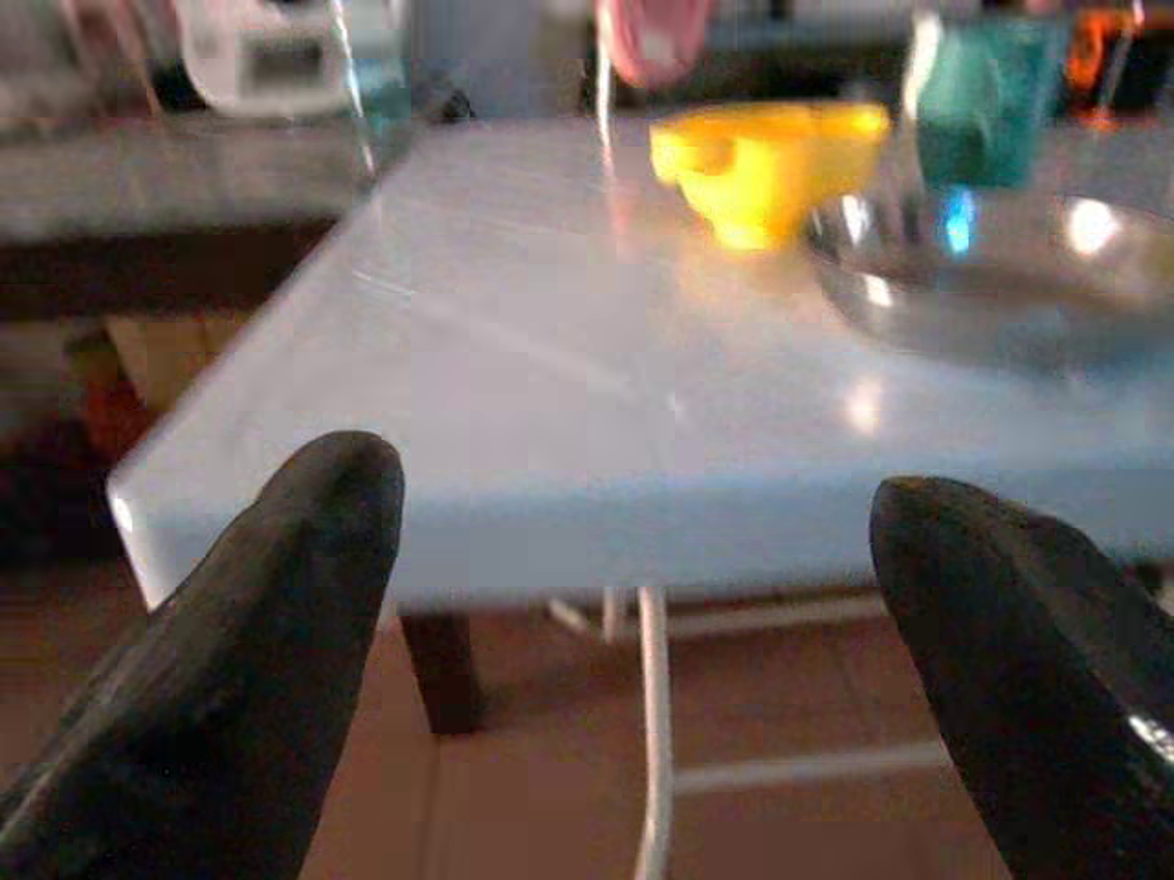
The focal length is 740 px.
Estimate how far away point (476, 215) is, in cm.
49.5
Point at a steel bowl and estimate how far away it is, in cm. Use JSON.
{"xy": [1030, 279], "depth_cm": 33.1}
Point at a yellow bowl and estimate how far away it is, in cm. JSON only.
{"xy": [753, 165], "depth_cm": 36.3}
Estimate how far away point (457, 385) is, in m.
0.270
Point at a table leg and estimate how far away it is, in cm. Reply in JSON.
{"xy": [437, 637], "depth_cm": 88.0}
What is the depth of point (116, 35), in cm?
97.7
